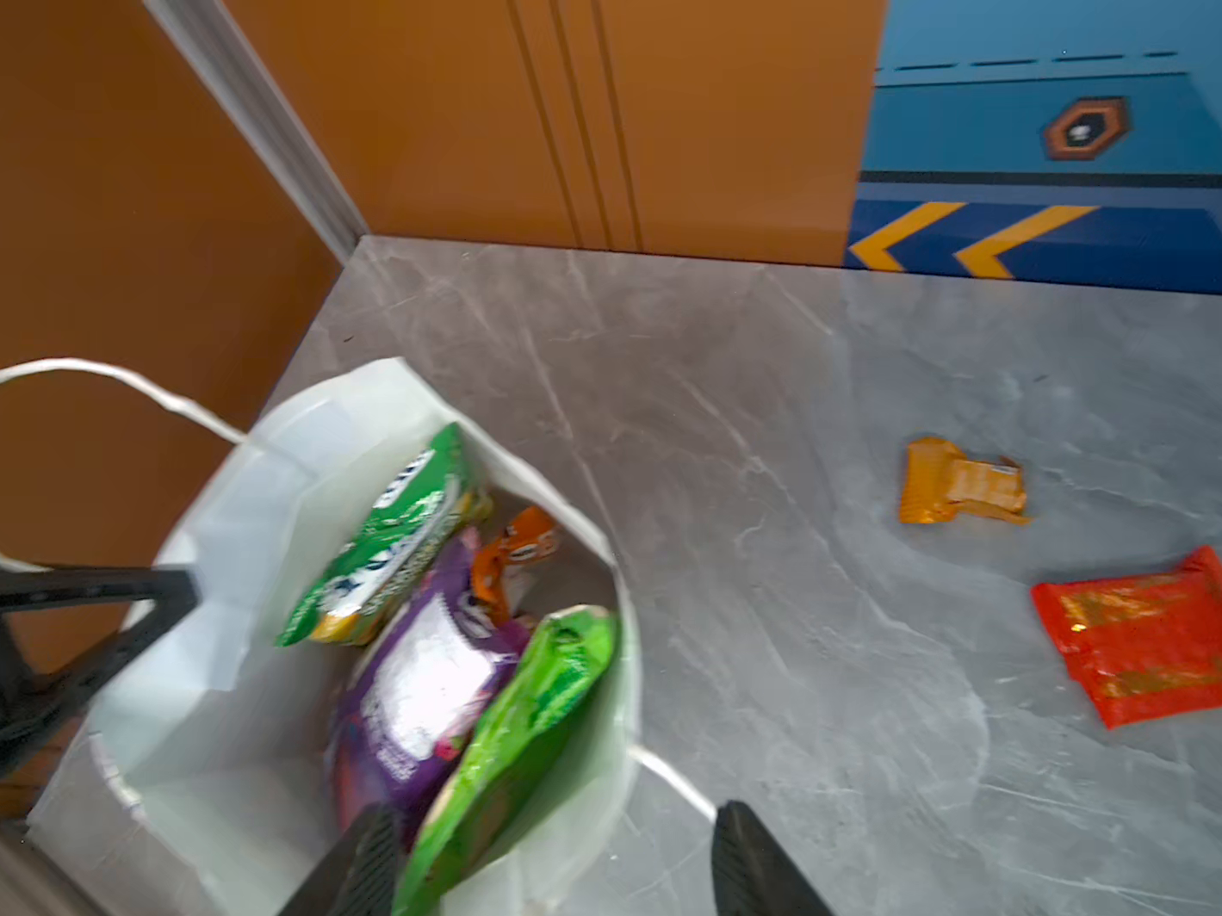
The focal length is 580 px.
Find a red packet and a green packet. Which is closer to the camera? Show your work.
Red packet: pixel (1165, 643), depth ≈ 34.1 cm
Green packet: pixel (522, 729), depth ≈ 25.5 cm
Depths: 25.5 < 34.1
Answer: green packet
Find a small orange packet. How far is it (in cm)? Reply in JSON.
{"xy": [952, 485], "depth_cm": 41.3}
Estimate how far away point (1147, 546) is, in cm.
38.0
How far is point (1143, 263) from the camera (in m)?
0.450
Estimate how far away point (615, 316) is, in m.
0.589
